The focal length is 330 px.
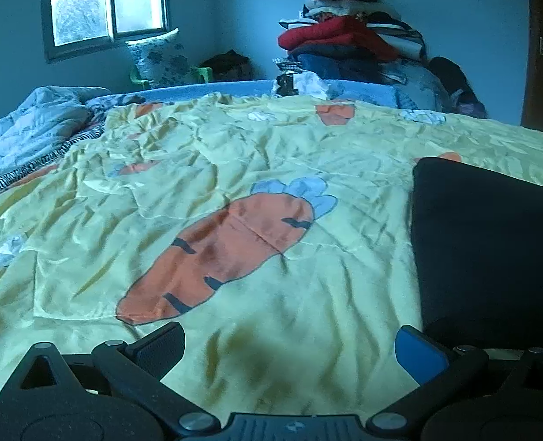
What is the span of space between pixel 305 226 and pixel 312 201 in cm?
4.2

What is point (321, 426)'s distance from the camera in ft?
0.18

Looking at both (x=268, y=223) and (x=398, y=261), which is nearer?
(x=398, y=261)

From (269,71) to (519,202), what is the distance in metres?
2.79

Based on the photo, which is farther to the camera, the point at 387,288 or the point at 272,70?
the point at 272,70

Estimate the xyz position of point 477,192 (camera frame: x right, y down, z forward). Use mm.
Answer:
(187, -30, 259)

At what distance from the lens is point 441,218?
9.44 inches

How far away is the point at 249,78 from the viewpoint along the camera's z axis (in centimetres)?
272.7

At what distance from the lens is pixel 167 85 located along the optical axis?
82.72 inches

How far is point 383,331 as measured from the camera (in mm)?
175

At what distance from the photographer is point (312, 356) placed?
0.548 feet

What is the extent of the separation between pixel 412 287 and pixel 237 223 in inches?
6.39

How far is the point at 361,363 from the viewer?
0.16 meters

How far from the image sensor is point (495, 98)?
75.03 inches

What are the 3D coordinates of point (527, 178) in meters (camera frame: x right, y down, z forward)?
(0.340, -0.065, 0.342)

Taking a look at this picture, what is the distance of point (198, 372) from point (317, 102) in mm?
712

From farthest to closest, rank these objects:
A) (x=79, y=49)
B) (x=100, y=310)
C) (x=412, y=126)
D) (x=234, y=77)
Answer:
(x=234, y=77) → (x=79, y=49) → (x=412, y=126) → (x=100, y=310)

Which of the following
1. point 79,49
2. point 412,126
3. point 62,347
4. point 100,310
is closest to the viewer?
point 62,347

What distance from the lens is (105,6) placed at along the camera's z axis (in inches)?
71.41

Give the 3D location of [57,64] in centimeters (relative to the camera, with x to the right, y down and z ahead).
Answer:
(-139.7, -103.8, 162.4)

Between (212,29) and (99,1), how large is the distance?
119.1cm

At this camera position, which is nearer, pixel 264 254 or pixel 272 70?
pixel 264 254

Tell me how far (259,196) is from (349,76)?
1638mm
